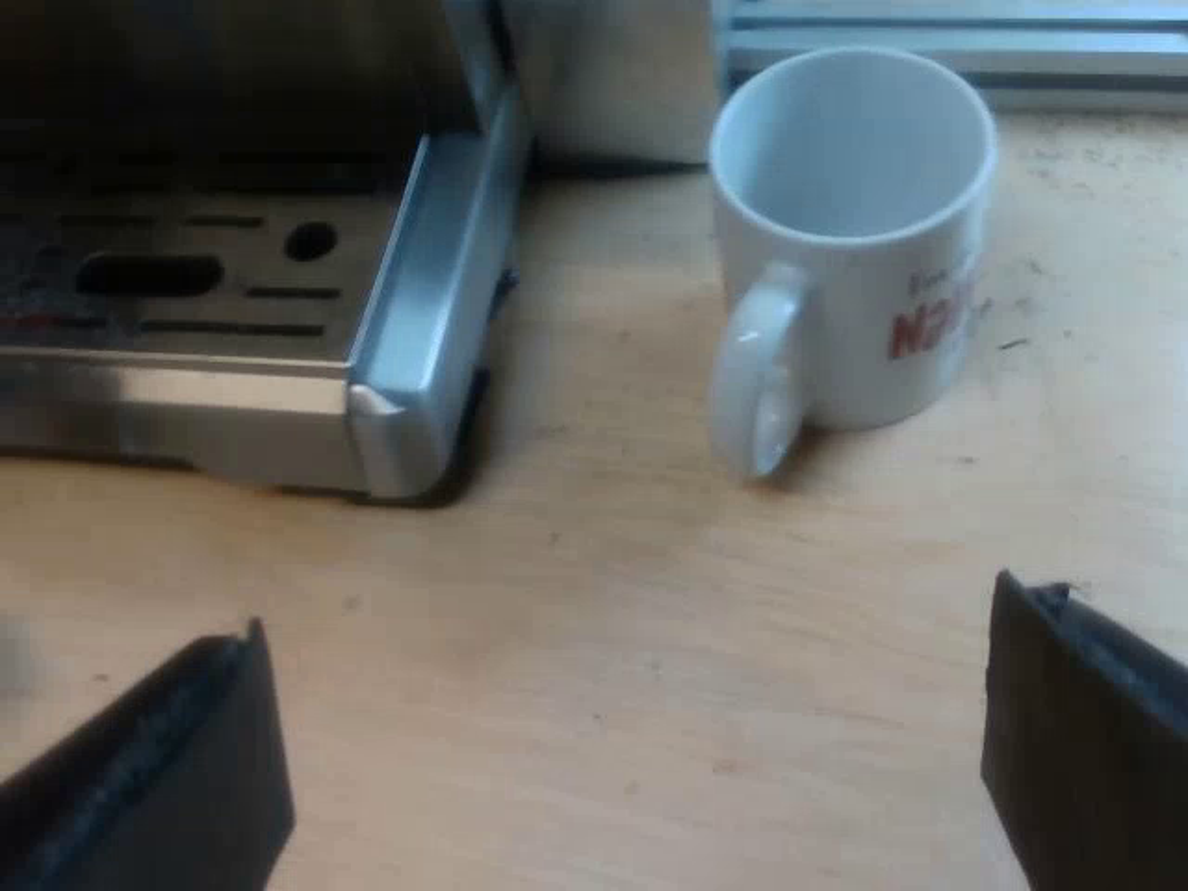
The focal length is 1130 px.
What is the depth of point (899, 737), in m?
0.33
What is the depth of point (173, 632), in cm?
38.5
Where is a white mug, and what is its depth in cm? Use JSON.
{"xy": [854, 242], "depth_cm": 30.8}
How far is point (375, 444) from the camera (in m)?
0.36
